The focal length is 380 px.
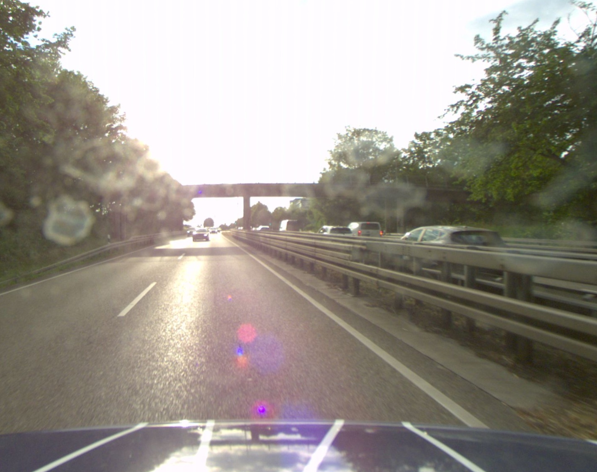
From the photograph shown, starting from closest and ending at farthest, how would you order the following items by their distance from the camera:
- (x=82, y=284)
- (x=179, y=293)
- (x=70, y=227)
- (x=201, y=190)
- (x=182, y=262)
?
(x=179, y=293)
(x=82, y=284)
(x=182, y=262)
(x=70, y=227)
(x=201, y=190)

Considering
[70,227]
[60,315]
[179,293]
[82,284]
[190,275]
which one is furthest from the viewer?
[70,227]

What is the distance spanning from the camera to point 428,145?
168ft

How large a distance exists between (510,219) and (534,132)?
1903 cm

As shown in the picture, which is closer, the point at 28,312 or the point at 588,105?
the point at 28,312

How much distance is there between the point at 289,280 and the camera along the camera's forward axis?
37.3 ft

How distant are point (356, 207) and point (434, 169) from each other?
31.3ft

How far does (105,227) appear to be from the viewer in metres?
40.1

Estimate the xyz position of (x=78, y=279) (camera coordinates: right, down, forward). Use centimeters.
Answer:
(-724, 145, 1129)

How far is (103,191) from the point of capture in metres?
32.6

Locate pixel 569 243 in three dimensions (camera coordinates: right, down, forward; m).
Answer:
(11.94, 0.31, 20.98)

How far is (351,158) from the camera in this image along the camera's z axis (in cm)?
5277

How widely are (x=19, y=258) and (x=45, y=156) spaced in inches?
343

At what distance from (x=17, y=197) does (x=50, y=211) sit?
5425mm

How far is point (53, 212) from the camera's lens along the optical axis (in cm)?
2250

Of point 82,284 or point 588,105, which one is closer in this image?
point 82,284

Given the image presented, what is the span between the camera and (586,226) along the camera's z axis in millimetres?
21256

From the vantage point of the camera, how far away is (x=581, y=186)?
19.4m

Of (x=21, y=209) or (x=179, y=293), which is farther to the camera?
(x=21, y=209)

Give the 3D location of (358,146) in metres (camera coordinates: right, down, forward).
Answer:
(6.81, -11.23, 50.88)

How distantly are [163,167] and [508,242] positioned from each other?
186 feet

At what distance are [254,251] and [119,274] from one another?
11713mm

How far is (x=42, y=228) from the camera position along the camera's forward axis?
2072 cm
